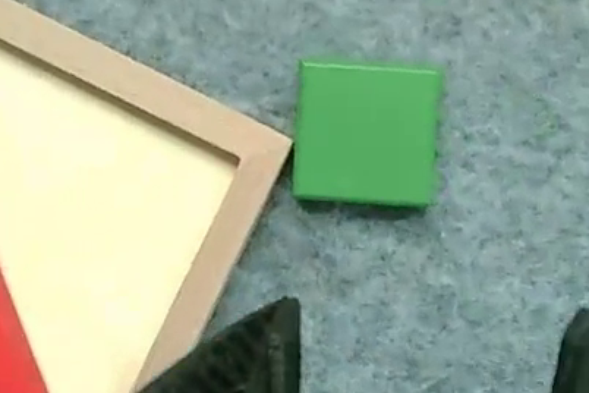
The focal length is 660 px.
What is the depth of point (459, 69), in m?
0.172
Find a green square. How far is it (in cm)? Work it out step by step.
Pixel: (368, 132)
Edge pixels: (294, 130), (437, 139)
Size in pixels = sqrt((437 - 294)^2 + (139 - 130)^2) = 143 px
Physical size ≈ 3.5 cm
Distance = focal length * physical size / size in pixels = 660 * 3.5 / 143 = 16.2 cm
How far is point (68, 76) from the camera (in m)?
0.171
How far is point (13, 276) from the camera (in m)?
0.175
